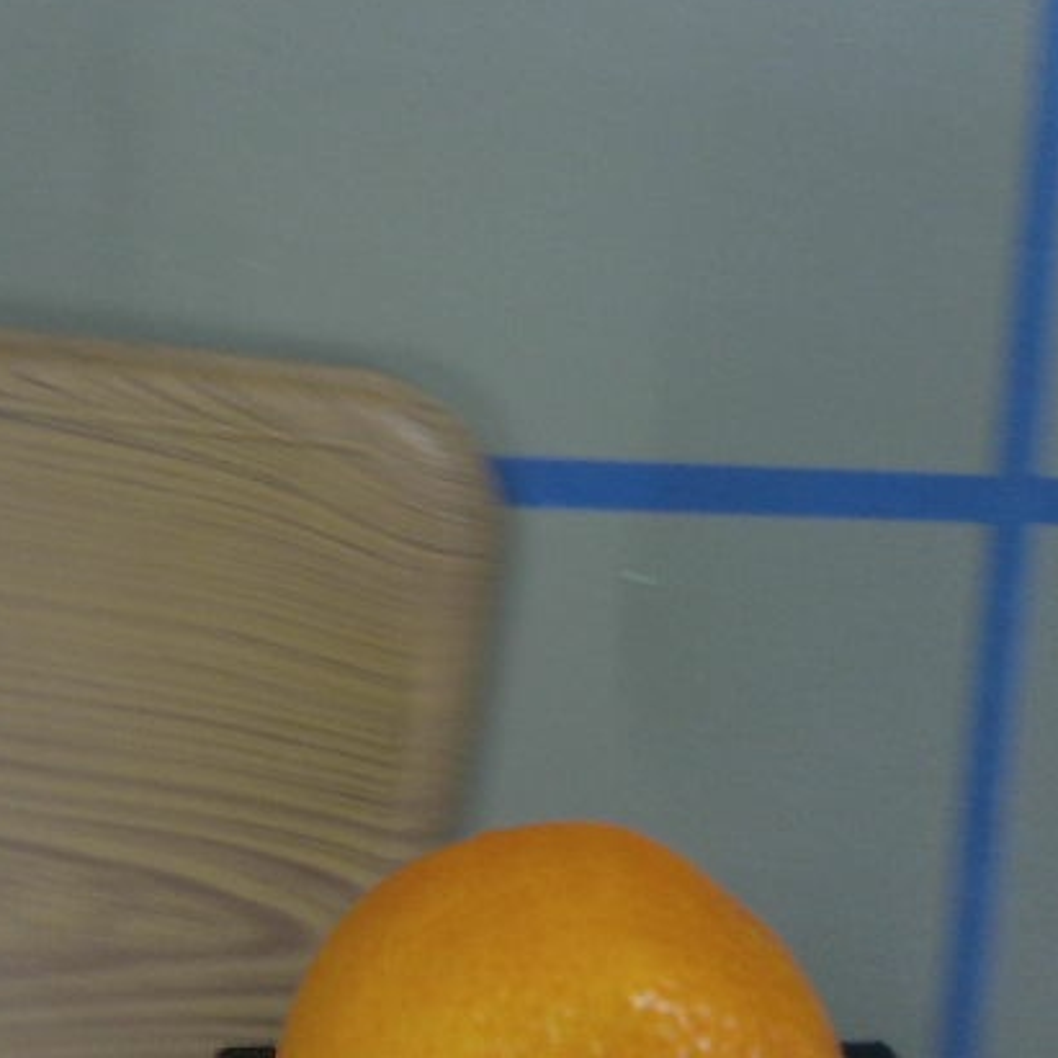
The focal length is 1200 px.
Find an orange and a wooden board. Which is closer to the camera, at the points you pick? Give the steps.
Orange: pixel (552, 940), depth ≈ 13.3 cm
Wooden board: pixel (60, 657), depth ≈ 21.3 cm
Comparison: 13.3 < 21.3
Answer: orange
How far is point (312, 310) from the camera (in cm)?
22.9
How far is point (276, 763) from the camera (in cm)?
21.9
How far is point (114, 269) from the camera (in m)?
0.22
